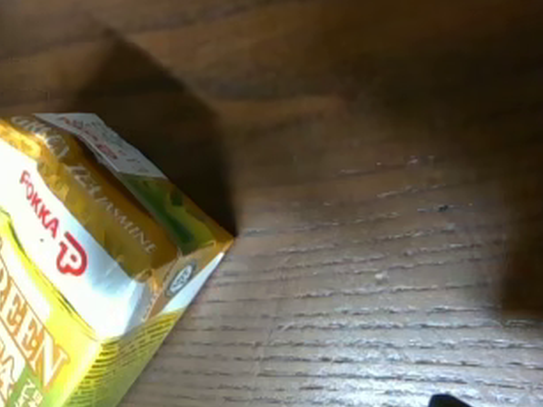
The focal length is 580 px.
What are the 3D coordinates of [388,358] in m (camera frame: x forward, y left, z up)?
(0.133, -0.025, -0.035)

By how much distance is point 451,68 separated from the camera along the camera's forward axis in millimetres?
122

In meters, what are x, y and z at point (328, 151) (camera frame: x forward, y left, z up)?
(0.133, -0.012, 0.011)

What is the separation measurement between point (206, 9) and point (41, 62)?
0.06 metres

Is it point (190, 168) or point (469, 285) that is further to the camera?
point (190, 168)

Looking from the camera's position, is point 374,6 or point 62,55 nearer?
point 374,6

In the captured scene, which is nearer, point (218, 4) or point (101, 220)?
point (101, 220)

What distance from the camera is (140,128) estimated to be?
152 mm

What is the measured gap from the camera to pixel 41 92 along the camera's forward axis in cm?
16.4

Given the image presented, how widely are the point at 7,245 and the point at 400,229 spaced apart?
8.8 centimetres

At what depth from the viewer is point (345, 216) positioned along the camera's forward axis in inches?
5.25

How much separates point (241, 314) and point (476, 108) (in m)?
0.07

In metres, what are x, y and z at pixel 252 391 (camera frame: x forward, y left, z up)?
(0.147, 0.005, -0.049)

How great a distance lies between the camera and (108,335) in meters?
0.12

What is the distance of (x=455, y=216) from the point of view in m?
0.12

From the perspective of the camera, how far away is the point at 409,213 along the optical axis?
128mm

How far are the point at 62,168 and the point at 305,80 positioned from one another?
57 mm

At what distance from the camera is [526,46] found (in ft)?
0.38

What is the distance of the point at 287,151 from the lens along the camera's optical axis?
0.14 metres

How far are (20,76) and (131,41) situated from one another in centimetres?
4.3

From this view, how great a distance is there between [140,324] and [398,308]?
0.06 metres
